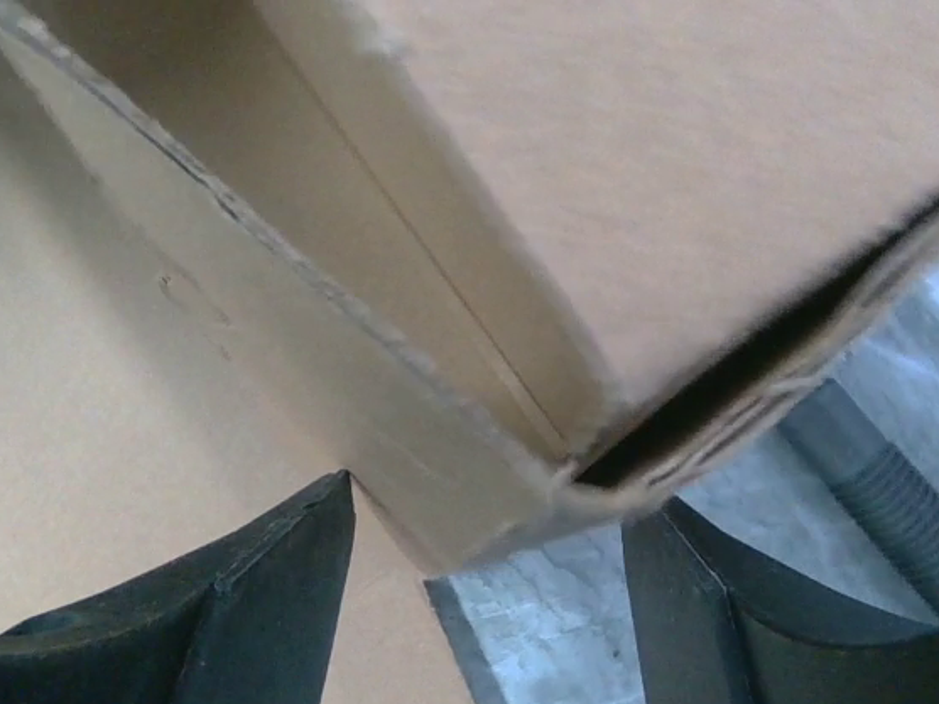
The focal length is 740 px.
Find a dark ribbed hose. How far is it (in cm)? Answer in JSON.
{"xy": [894, 505], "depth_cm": 22.0}
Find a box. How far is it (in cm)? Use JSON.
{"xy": [37, 443], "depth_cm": 23.7}
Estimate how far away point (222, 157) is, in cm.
23.7
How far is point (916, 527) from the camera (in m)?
0.220
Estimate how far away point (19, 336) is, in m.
0.240
